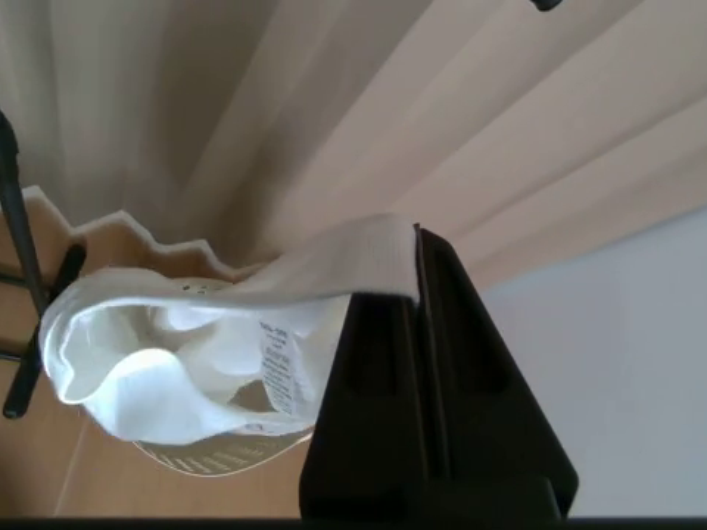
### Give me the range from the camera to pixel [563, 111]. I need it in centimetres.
64.3 cm.

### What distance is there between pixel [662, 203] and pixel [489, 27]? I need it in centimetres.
49.2 cm.

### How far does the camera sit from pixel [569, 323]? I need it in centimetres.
98.3 cm.

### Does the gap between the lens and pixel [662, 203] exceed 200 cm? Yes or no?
No.

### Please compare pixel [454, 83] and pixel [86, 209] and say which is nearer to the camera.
Pixel [454, 83].

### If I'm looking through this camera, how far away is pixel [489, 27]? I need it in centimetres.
54.3 cm.

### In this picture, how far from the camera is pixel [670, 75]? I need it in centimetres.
56.6 cm.

